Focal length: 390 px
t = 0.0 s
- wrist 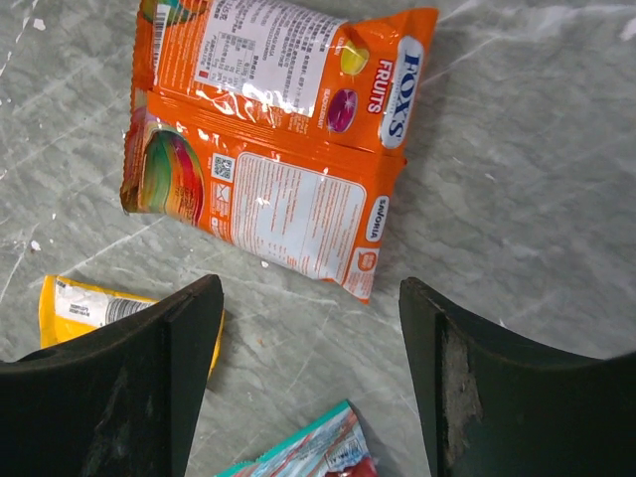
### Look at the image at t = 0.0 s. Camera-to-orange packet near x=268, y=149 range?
17.7 centimetres

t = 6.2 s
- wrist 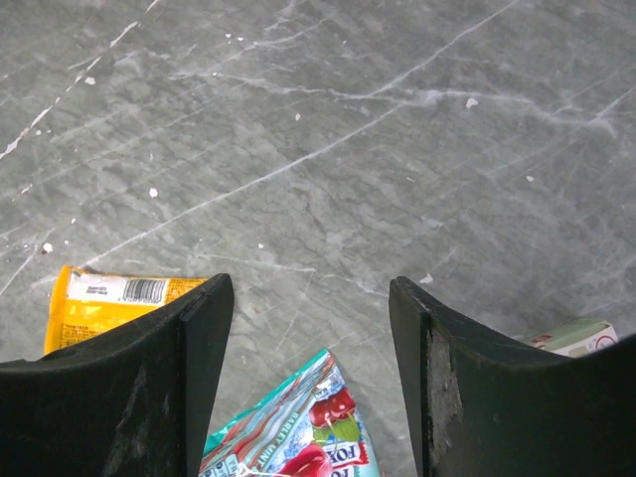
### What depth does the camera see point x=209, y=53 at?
32.5 centimetres

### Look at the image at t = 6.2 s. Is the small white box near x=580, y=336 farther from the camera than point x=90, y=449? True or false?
true

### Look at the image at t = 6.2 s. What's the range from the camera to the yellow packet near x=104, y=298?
28.4 centimetres

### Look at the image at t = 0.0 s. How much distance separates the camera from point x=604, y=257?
18.1 centimetres

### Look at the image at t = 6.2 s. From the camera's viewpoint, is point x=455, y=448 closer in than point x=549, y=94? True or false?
true

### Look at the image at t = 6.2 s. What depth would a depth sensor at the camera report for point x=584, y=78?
31.5 centimetres

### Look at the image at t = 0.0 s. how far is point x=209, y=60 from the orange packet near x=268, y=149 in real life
4.7 centimetres

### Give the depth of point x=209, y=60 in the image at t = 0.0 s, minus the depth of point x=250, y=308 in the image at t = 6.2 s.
-12.9 centimetres

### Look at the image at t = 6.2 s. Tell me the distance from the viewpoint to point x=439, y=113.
31.5 centimetres

